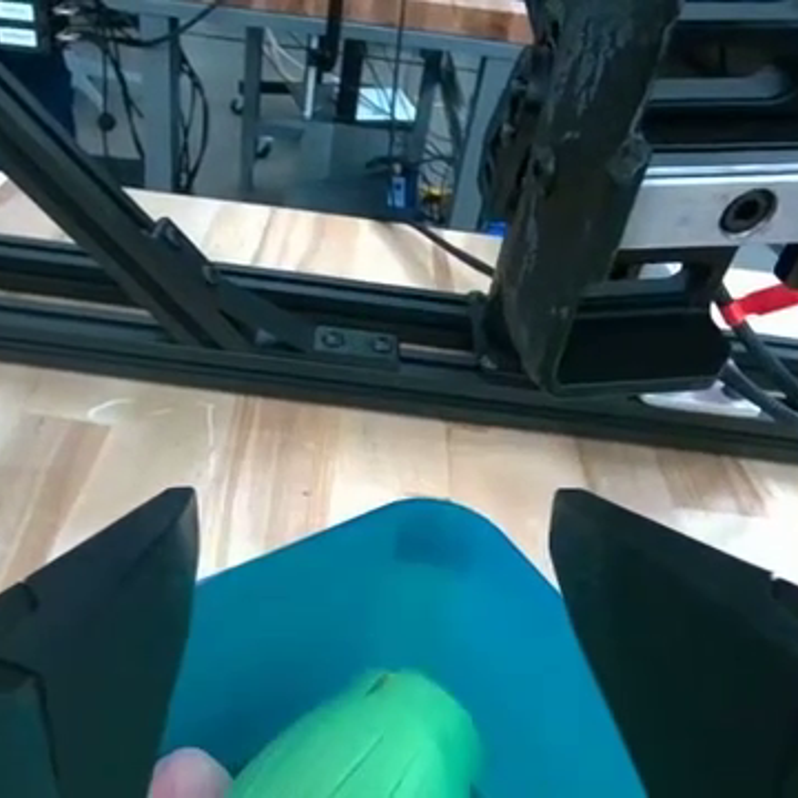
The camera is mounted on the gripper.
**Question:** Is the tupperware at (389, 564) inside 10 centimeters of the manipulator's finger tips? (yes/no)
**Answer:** Yes.

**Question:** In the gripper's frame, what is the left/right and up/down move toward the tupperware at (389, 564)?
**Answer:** Right 0.5 centimeters; down 4.7 centimeters.

